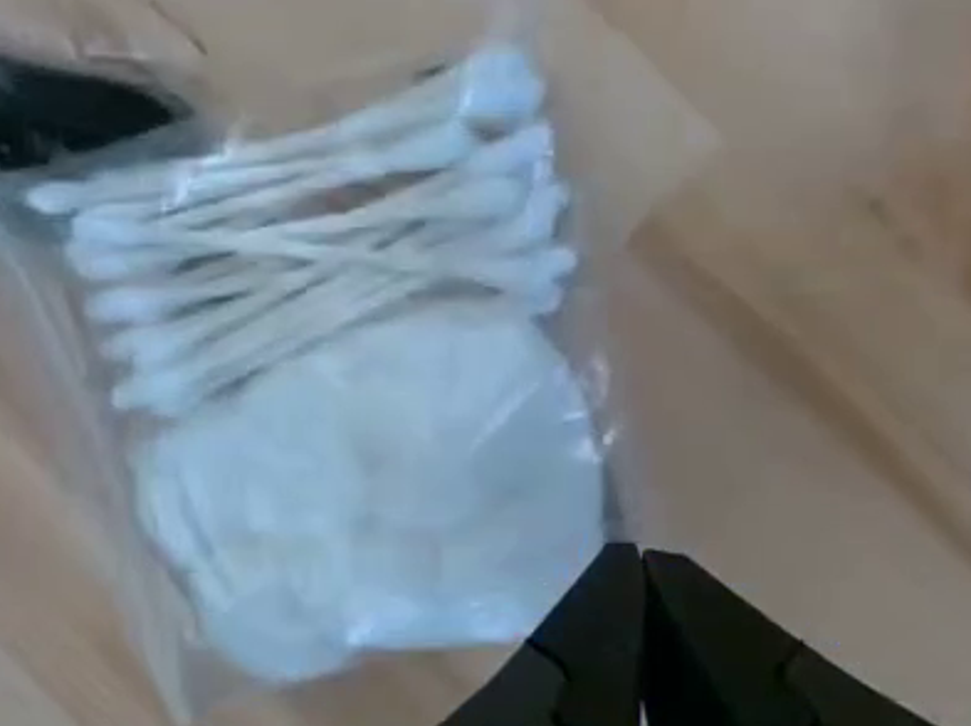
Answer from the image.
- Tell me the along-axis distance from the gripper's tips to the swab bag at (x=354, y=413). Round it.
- about 1 inch
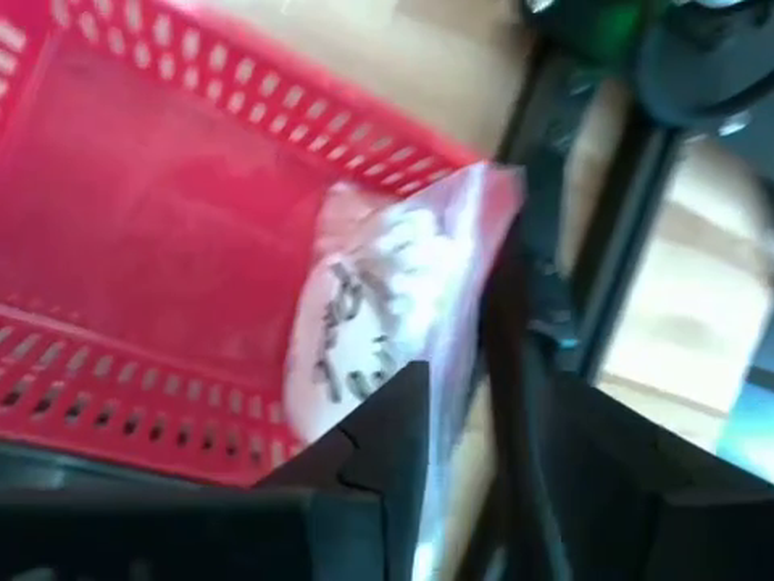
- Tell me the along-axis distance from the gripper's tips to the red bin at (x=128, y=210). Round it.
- about 3 inches
